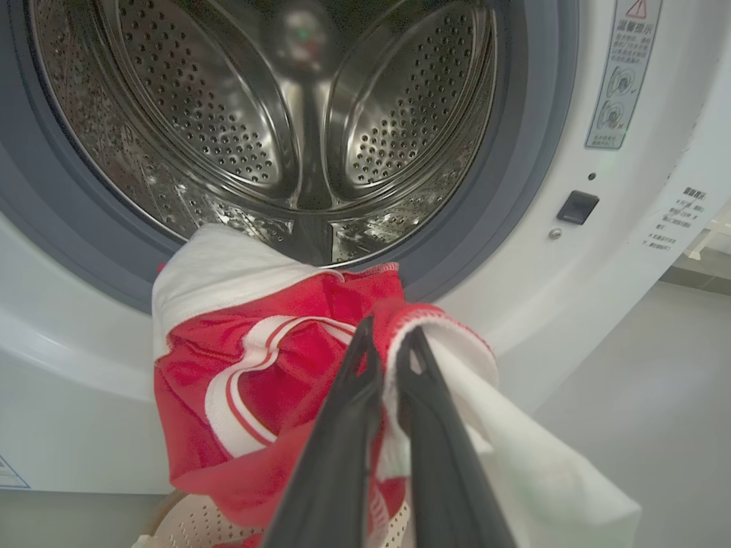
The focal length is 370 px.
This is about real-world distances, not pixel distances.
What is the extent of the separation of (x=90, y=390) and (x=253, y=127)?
381 mm

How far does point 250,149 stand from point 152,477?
427mm

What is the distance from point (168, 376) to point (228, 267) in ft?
0.259

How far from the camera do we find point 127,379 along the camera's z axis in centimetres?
29.5

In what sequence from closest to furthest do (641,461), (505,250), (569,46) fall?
1. (569,46)
2. (505,250)
3. (641,461)

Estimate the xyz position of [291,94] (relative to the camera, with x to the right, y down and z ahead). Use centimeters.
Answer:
(-9.5, -23.0, 49.2)

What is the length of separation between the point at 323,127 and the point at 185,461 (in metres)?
0.442

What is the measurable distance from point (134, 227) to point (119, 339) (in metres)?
0.085

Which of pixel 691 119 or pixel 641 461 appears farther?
pixel 641 461

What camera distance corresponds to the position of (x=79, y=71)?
41.9 cm

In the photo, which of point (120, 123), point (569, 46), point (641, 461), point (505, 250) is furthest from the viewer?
point (641, 461)

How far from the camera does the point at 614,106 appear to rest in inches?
7.94

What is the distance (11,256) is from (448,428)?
0.285 metres

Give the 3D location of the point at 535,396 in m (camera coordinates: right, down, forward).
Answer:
(0.167, 0.121, 0.352)

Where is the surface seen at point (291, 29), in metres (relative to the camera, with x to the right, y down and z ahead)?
(-0.085, -0.280, 0.438)

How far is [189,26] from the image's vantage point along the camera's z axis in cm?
44.6

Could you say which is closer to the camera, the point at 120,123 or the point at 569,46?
the point at 569,46

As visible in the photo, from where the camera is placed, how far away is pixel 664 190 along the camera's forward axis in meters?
0.216

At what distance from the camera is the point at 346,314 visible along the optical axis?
0.882ft

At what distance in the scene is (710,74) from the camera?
0.178 m

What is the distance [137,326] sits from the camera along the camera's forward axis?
27.6 cm

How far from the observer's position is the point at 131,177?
456 mm

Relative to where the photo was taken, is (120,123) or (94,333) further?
(120,123)
